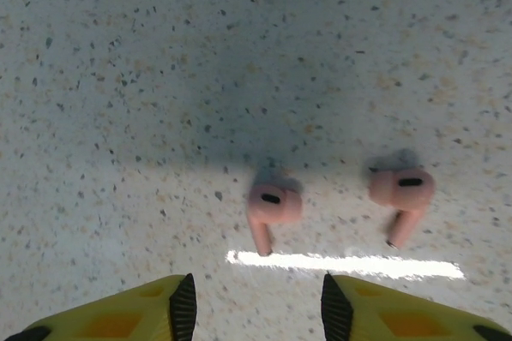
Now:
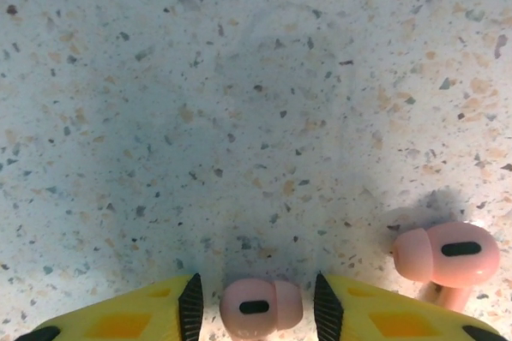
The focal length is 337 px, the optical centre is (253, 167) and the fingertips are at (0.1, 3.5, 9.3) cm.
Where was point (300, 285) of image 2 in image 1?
[303, 199]
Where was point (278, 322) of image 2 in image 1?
[284, 214]
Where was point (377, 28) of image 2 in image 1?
[384, 33]
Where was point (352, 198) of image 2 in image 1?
[348, 143]
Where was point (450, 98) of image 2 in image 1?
[425, 86]
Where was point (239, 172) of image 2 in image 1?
[278, 113]
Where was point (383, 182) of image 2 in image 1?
[371, 136]
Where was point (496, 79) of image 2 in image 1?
[458, 79]
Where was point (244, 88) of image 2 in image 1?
[291, 58]
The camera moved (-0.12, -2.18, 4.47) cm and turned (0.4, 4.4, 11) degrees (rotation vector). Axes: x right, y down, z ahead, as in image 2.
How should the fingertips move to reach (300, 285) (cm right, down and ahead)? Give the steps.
In image 1: (303, 199)
Lens distortion: small
With the camera's turn undone = (303, 199) rotated by (-0.4, -4.4, -11) degrees = (282, 193)
Parallax in y = 193 − 285 = -92 px
Pixels from centre = 193 − 167 = 26 px
Depth = (focal length × move down − pixels from centre × move ahead) / parallax = (337 × (-2.18) − 26 × 4.47) / (-92) = (-734.66 − 116.22) / (-92) = -850.88 / (-92) = 9.2 cm
Right of the camera = (x − centre x) × depth / focal length = (300 − 253) × 9.2 / 337 = 1.3 cm
Down from the camera = (y − centre y) × depth / focal length = (285 − 167) × 9.2 / 337 = 3.2 cm
Offset = (right, down, depth) − fingertips = (1.3, 3.2, 9.2) − (0.1, 3.5, 9.3) = (1.2, -0.3, -0.1) cm
Is that point where the fingertips would close? yes
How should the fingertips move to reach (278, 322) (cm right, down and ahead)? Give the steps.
In image 1: (284, 214)
Lens distortion: small
With the camera's turn undone = (284, 214) rotated by (-0.4, -4.4, -11) degrees = (267, 212)
Parallax in y = 212 − 322 = -110 px
Pixels from centre = 212 − 167 = 45 px
Depth = (focal length × move down − pixels from centre × move ahead) / parallax = (337 × (-2.18) − 45 × 4.47) / (-110) = (-734.66 − 201.15) / (-110) = -935.81 / (-110) = 8.5 cm
Right of the camera = (x − centre x) × depth / focal length = (278 − 253) × 8.5 / 337 = 0.6 cm
Down from the camera = (y − centre y) × depth / focal length = (322 − 167) × 8.5 / 337 = 3.9 cm
Offset = (right, down, depth) − fingertips = (0.6, 3.9, 8.5) − (0.1, 3.5, 9.3) = (0.5, 0.4, -0.8) cm
Is that point where the fingertips would close? yes
